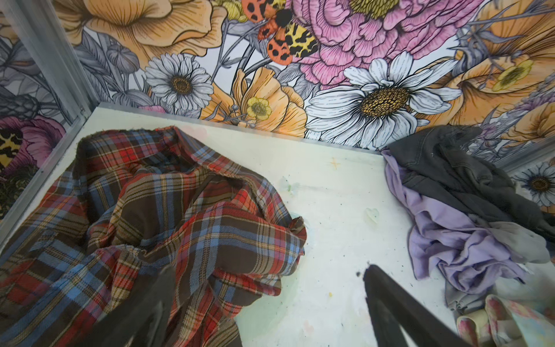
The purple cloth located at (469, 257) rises 92 mm from the table.
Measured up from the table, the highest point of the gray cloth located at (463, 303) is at 24 mm.
